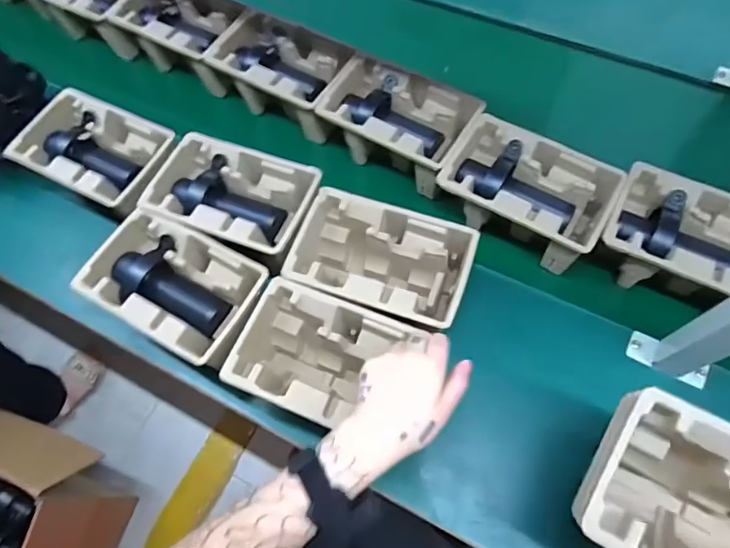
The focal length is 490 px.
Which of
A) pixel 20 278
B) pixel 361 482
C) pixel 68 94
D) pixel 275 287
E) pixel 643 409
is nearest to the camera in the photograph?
pixel 361 482

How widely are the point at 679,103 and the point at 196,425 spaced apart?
4.576 ft

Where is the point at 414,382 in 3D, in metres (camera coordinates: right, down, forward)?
(0.044, 0.095, 0.430)

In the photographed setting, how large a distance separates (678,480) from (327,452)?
362 mm

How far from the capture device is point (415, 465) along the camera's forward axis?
630 mm

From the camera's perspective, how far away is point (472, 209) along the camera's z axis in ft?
2.374

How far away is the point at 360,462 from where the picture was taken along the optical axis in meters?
0.396

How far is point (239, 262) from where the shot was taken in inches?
25.45

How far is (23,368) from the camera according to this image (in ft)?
4.801

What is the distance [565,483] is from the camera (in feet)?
1.983

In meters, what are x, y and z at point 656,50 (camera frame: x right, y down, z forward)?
(0.523, -0.401, 0.866)

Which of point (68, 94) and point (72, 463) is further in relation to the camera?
point (72, 463)

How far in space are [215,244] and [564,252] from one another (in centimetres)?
47.2

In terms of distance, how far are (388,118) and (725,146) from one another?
605mm

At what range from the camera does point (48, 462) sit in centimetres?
106.2

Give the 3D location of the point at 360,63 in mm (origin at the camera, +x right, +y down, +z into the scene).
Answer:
(-7, -338, 783)

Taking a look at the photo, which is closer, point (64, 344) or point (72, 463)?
point (72, 463)

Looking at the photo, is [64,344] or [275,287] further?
[64,344]

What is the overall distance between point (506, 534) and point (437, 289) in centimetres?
30.8

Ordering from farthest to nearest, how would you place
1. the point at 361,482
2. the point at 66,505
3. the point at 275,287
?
the point at 66,505 → the point at 275,287 → the point at 361,482

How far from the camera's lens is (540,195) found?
66.6cm

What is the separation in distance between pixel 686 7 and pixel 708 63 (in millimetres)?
103

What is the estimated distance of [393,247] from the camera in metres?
0.657
